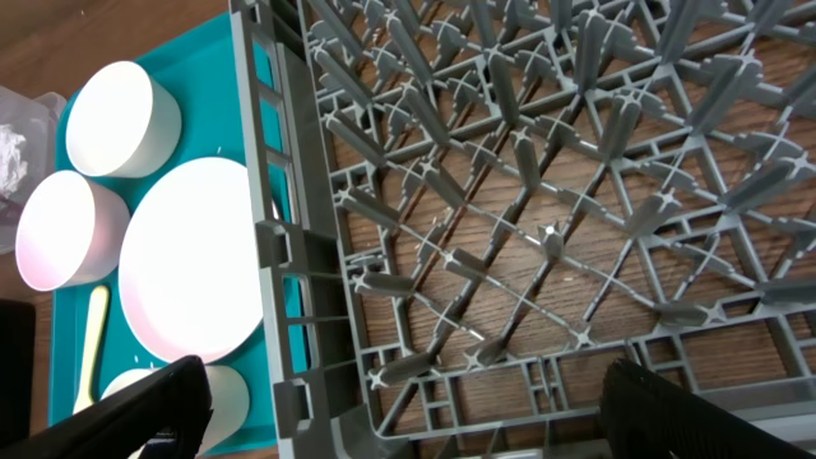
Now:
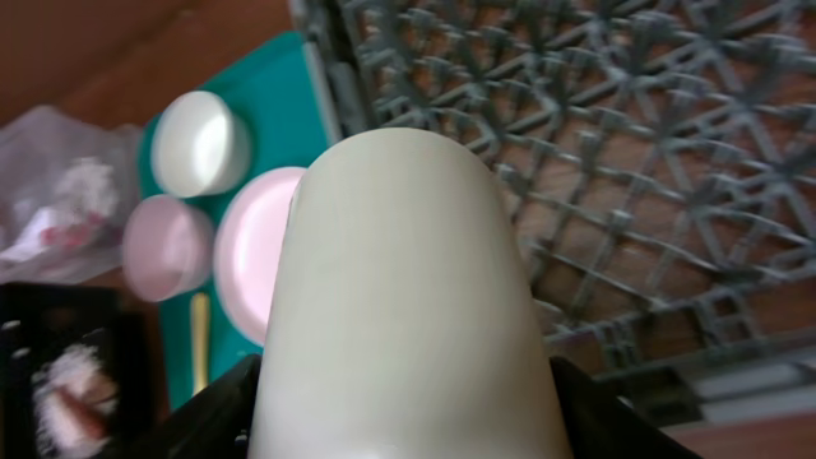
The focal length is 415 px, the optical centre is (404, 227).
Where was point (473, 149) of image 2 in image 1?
[412, 153]
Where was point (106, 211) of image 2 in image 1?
[11, 184]
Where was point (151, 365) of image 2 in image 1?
[33, 365]
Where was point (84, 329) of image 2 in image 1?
out of view
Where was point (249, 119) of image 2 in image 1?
[182, 100]
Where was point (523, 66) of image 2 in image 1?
[474, 68]
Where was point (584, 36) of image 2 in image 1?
[540, 43]
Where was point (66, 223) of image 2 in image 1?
out of view
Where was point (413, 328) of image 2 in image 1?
out of view
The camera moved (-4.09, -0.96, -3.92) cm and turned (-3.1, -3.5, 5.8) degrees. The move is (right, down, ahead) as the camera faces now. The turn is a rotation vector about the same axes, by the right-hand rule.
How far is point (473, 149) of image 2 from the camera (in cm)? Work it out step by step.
In image 1: (412, 153)
Lens distortion: small
Corrected for the turn = (412, 153) rotated by (3.1, 3.5, -5.8) degrees = (429, 128)
Shift in x = 429 - 473 = -44 px
Pixels from centre = 429 - 404 = 25 px
Depth = (focal length · move right - pixels from centre · move ahead) / shift = (415 · (-4.09) - 25 · (-3.92)) / (-44) = (-1697.35 - (-98)) / (-44) = -1599.35 / (-44) = 36.3 cm
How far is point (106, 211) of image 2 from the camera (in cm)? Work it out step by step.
In image 1: (11, 184)
Lens distortion: small
Corrected for the turn = (11, 184) rotated by (3.1, 3.5, -5.8) degrees = (52, 201)
Shift in x = 52 - 106 = -54 px
Pixels from centre = 52 - 404 = -352 px
Depth = (focal length · move right - pixels from centre · move ahead) / shift = (415 · (-4.09) - (-352) · (-3.92)) / (-54) = (-1697.35 - 1379.84) / (-54) = -3077.19 / (-54) = 57.0 cm
